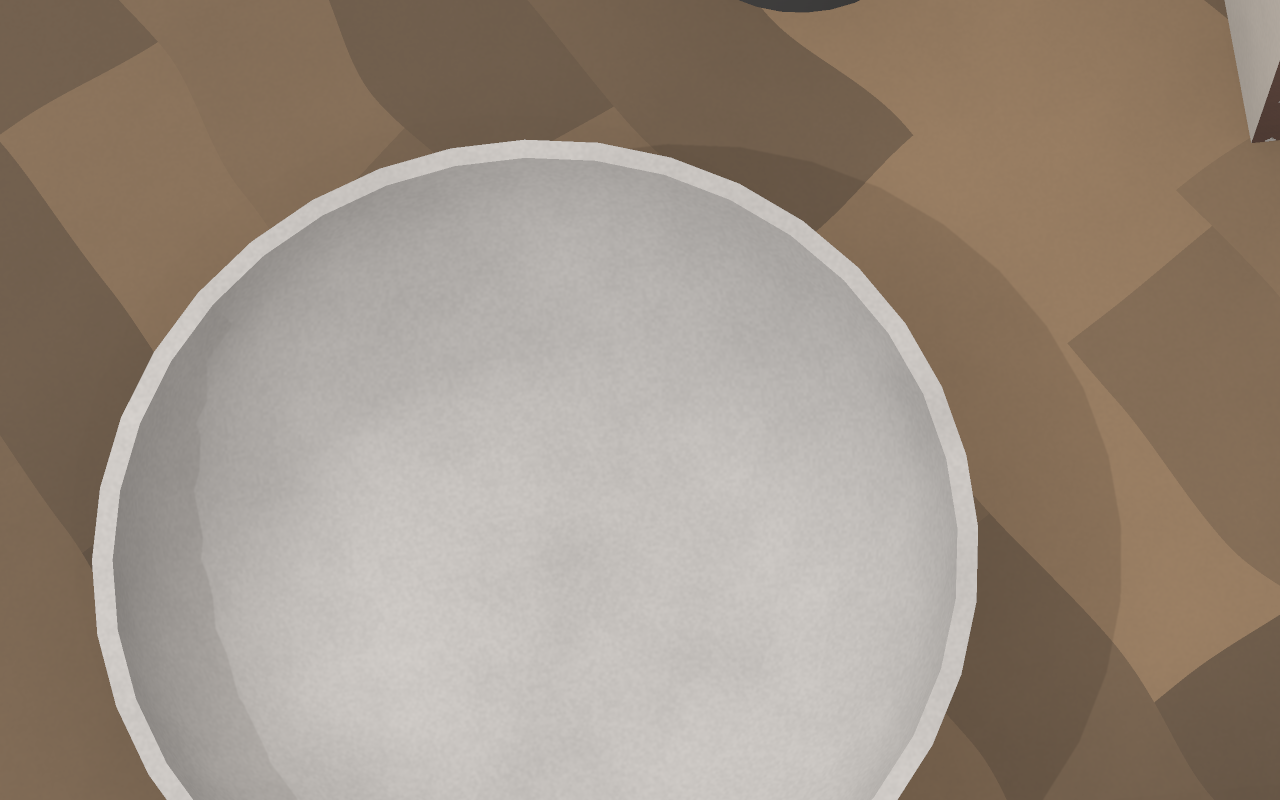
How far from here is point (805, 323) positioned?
54.6 cm

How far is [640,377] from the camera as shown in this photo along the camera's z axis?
22.00 inches

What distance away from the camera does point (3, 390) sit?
0.57 meters

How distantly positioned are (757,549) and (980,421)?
0.137 feet

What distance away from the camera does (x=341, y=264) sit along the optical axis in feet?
1.80

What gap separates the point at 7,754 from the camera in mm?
546

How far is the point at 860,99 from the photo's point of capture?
0.58 m

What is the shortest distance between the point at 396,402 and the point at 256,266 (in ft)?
0.11

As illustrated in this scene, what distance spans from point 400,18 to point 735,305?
81 mm

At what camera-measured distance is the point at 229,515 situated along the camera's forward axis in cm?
54.5

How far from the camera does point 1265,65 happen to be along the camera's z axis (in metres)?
0.56

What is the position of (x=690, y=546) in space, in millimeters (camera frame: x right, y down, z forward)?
(8, 22, 551)

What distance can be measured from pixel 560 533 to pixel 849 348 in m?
0.05

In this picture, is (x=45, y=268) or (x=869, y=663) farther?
(x=45, y=268)

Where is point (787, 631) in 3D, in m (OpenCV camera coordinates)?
(0.022, 0.035, 0.545)

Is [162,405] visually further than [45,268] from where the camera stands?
No
